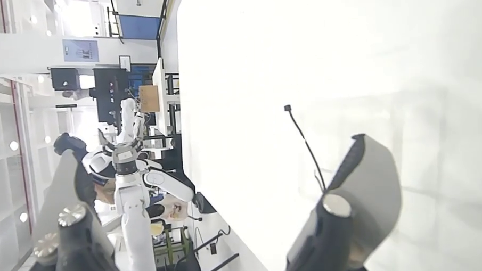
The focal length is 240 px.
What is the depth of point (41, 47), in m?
3.498
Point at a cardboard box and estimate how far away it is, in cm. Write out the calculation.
Pixel: (148, 96)
Endpoints: (147, 85), (150, 112)
Size in pixels = sqrt((150 - 147)**2 + (112 - 85)**2) = 27 px
Physical size ~ 23.3 cm
Depth = focal length * physical size / size in pixels = 240 * 23.3 / 27 = 207.1 cm
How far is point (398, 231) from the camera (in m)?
0.147
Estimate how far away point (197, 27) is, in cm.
57.1
